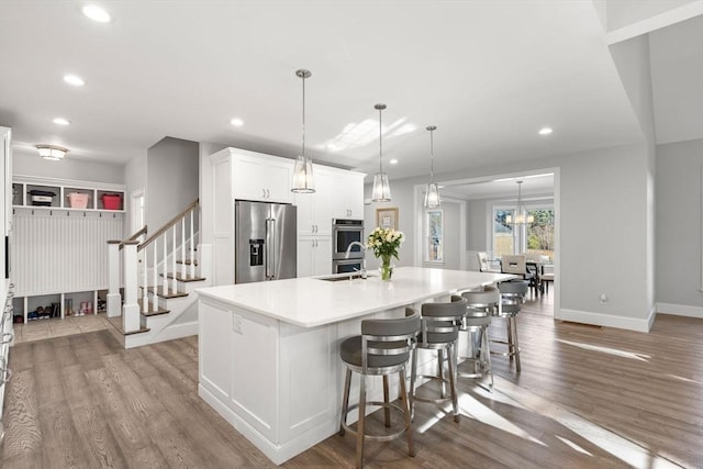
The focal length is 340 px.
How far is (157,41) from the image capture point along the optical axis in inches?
88.3

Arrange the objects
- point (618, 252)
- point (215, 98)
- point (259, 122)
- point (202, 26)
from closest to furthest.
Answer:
point (202, 26) → point (215, 98) → point (259, 122) → point (618, 252)

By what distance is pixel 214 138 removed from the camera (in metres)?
4.47

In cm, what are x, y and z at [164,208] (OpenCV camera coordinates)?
(-300, -42, 546)

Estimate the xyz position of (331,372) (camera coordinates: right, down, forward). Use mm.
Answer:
(-136, 924, 2275)

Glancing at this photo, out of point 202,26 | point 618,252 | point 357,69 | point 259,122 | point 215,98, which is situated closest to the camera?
point 202,26

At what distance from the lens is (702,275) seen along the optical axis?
212 inches

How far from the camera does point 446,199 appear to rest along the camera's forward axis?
32.5 ft

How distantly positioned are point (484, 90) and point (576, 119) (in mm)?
1493

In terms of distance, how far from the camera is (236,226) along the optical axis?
4.29m

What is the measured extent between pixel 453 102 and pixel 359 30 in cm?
147

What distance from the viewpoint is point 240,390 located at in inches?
91.4

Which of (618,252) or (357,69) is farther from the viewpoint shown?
(618,252)

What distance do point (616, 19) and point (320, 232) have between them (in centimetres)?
406

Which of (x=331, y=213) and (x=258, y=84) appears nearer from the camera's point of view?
(x=258, y=84)

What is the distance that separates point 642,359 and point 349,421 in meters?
3.36

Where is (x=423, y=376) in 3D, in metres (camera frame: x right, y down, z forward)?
(0.58, 1.15, 2.77)

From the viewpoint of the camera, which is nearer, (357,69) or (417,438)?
(417,438)

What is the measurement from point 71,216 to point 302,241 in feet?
13.5

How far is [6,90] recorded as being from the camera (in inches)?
119

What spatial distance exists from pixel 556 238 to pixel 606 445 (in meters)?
3.85

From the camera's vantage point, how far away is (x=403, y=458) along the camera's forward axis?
203 centimetres

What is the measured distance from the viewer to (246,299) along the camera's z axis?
232cm
